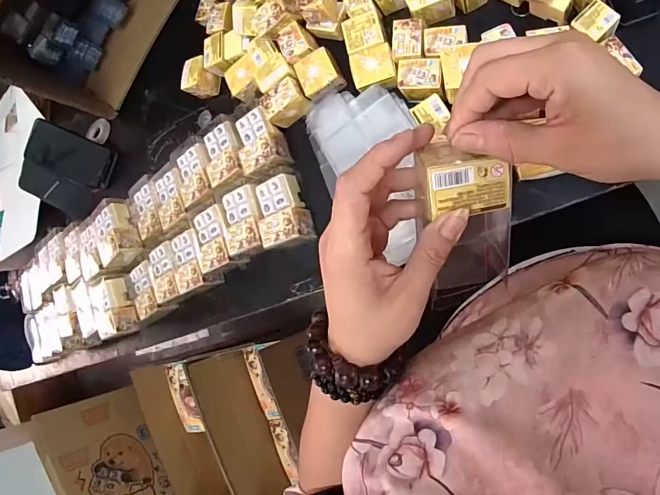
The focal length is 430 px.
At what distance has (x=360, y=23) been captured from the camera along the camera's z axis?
462 millimetres

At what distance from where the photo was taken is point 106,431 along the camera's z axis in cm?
109.4

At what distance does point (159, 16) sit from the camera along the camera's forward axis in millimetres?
672

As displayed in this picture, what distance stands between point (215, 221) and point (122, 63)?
17.95 inches

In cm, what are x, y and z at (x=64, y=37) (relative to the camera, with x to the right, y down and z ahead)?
(-53.5, -38.1, 63.5)

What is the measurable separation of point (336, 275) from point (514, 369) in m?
0.12

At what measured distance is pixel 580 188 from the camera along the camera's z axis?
1.306ft

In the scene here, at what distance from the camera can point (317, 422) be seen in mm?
317

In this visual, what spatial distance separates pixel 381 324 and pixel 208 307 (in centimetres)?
44.6

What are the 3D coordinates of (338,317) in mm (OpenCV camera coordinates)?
(4, 41, 254)

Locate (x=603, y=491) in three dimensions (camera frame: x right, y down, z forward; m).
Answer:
(0.119, 0.117, 0.145)

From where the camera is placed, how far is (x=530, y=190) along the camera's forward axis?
1.394 ft

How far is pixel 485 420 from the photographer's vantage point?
210mm

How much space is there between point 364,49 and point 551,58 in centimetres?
34.4

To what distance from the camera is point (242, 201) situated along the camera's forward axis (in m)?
0.52

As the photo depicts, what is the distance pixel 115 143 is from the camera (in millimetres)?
734

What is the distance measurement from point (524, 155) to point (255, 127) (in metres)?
0.39
